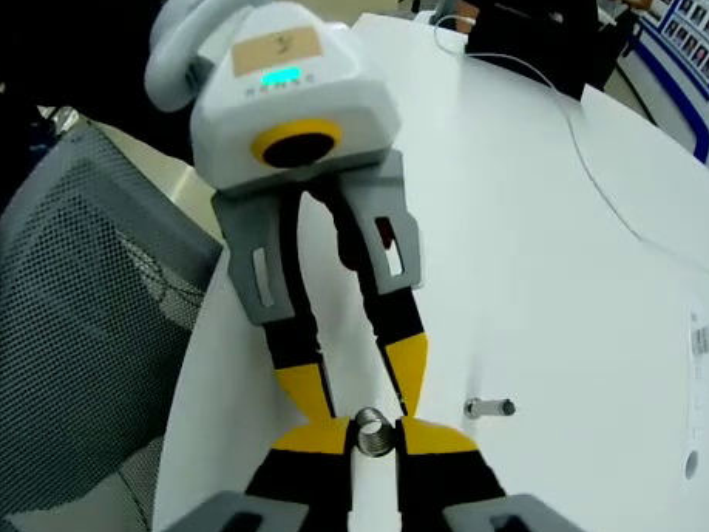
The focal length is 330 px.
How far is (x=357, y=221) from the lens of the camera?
14.1 cm

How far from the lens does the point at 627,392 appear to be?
228mm

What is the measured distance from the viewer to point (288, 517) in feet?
0.161

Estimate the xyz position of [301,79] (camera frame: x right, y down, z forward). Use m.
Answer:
(-0.015, -0.049, 0.075)

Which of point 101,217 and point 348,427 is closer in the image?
point 348,427

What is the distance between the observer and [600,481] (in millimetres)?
191

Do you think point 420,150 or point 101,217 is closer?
point 101,217

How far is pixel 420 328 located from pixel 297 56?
4.76 inches

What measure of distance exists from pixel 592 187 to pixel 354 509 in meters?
0.445

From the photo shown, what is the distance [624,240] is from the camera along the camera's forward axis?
0.999 ft

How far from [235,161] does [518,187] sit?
319 mm

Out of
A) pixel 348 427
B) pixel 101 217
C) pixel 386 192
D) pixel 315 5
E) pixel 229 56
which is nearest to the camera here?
pixel 229 56

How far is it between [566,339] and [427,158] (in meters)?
0.232

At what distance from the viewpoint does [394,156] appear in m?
0.142

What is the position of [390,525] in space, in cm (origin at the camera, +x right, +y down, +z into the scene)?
(2.3, 19.3, 18.6)

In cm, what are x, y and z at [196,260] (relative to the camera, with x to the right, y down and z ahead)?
(-13.4, -0.5, 25.5)

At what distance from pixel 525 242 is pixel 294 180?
25.0 centimetres

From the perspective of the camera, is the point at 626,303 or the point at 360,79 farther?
the point at 626,303

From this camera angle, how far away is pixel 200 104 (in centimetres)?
7.5

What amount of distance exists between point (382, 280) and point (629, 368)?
0.308 m

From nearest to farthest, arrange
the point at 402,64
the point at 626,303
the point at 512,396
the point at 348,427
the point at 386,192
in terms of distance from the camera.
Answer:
the point at 348,427
the point at 386,192
the point at 512,396
the point at 626,303
the point at 402,64

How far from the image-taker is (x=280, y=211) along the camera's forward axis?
5.54 inches

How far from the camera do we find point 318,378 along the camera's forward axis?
0.146 meters
